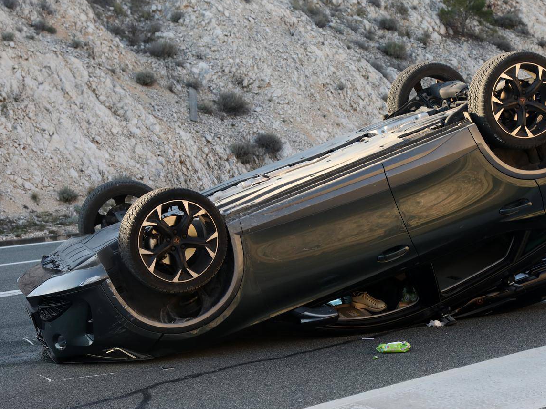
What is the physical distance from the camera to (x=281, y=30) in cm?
2681

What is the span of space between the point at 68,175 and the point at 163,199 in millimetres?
14992

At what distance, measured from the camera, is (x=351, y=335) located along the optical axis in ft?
17.0

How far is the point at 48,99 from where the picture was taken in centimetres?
1985

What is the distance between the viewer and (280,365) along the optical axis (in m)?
4.63

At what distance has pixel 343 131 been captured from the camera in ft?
80.7

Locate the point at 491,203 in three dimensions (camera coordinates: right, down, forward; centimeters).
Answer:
(158, 0, 490)

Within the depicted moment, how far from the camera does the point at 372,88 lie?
26641 millimetres

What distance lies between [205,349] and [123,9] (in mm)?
22981

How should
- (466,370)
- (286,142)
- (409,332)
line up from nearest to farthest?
(466,370)
(409,332)
(286,142)

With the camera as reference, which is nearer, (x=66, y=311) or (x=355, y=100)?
(x=66, y=311)

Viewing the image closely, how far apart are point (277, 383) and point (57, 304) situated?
157 cm

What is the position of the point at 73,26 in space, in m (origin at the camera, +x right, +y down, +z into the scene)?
(-6.55, -5.88, 22.90)

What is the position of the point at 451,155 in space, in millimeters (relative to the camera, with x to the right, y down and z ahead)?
(1280, -354, 4863)

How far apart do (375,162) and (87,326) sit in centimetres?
225

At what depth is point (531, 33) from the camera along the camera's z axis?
1378 inches

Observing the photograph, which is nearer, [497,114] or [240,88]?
[497,114]

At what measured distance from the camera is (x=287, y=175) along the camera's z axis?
5155 millimetres

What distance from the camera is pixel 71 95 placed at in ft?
66.6

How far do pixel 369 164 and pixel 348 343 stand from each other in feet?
4.35

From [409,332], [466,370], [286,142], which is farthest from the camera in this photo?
[286,142]

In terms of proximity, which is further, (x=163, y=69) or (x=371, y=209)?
(x=163, y=69)

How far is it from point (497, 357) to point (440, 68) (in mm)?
3075
